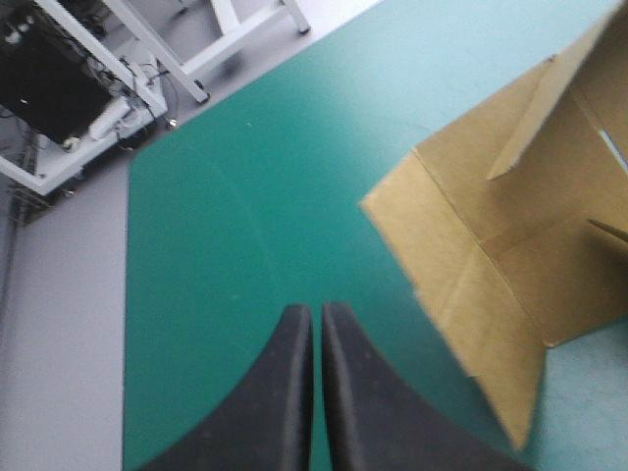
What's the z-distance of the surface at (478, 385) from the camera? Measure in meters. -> 0.353
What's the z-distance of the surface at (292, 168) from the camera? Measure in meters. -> 0.558
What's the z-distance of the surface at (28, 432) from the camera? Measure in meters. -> 1.810
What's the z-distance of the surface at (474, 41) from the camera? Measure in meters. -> 0.527
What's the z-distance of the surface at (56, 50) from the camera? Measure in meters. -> 2.241
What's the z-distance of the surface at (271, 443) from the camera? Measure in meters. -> 0.064
